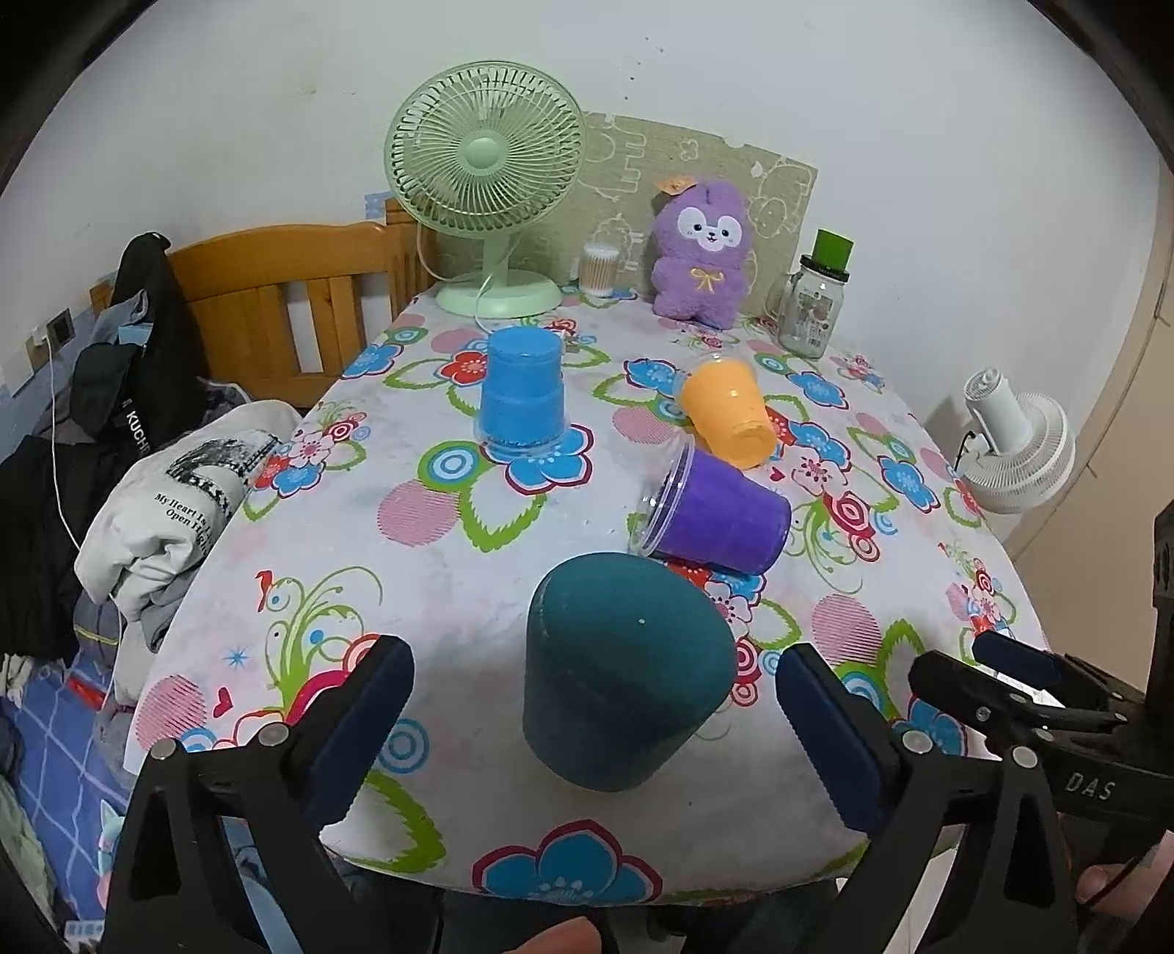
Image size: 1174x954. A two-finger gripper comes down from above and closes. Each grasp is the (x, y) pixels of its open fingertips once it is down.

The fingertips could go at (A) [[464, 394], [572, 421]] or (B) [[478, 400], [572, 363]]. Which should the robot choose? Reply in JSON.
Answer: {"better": "B", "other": "misses"}

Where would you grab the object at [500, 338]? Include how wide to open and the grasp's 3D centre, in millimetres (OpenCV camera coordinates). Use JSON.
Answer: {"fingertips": [[473, 379], [575, 381]], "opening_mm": 76, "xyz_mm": [-49, -97, 319]}

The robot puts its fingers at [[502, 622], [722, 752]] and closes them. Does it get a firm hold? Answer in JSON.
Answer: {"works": true}

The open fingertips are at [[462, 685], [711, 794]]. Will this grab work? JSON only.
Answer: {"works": false, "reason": "slips"}

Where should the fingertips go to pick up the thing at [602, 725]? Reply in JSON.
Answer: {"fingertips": [[500, 627], [734, 721]]}

